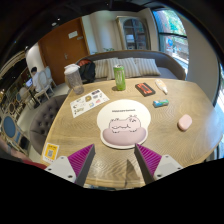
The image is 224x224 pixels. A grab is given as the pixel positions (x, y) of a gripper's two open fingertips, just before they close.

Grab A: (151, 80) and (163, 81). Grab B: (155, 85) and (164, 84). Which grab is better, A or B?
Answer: B

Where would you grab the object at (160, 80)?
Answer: [[155, 87], [166, 85]]

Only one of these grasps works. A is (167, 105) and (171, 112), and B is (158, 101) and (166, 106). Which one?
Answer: B

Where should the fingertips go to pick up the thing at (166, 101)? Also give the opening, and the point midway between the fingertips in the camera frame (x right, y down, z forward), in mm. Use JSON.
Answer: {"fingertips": [[162, 99], [168, 107]], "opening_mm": 66, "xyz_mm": [265, -42, 377]}

